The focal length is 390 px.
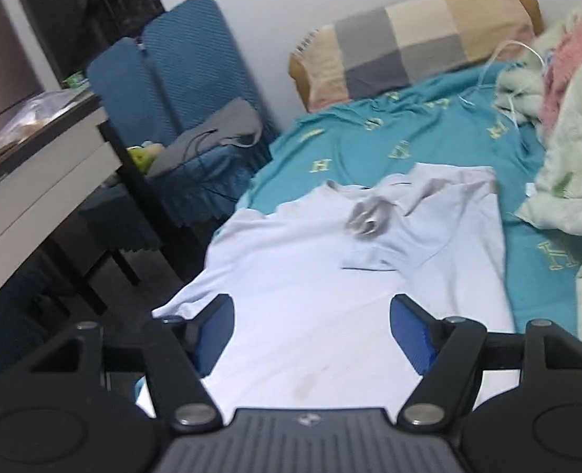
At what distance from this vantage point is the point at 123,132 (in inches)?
61.77

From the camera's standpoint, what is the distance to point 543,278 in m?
0.367

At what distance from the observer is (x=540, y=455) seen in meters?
0.044

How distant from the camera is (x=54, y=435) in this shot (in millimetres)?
50

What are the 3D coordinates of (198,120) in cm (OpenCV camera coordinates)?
(-38.2, -47.0, 151.8)

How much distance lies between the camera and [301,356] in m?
0.411

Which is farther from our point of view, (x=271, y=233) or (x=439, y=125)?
(x=439, y=125)

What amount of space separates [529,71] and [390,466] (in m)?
0.789

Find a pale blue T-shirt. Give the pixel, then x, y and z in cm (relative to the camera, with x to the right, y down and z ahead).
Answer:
[304, 283], at (1.8, 6.2, 51.2)

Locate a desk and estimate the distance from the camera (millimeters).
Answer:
(0, 199), 615 millimeters

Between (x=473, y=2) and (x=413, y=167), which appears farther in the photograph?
(x=473, y=2)

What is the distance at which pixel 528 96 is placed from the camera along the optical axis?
1.877 ft

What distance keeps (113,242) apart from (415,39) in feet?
4.263

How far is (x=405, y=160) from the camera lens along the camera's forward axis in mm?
668

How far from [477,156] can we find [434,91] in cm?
30.0

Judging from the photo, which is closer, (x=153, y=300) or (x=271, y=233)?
(x=271, y=233)

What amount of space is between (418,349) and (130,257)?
1.953m

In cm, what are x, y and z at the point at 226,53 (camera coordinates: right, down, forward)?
(-25.3, -68.7, 135.5)

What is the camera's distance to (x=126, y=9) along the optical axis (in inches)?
56.71
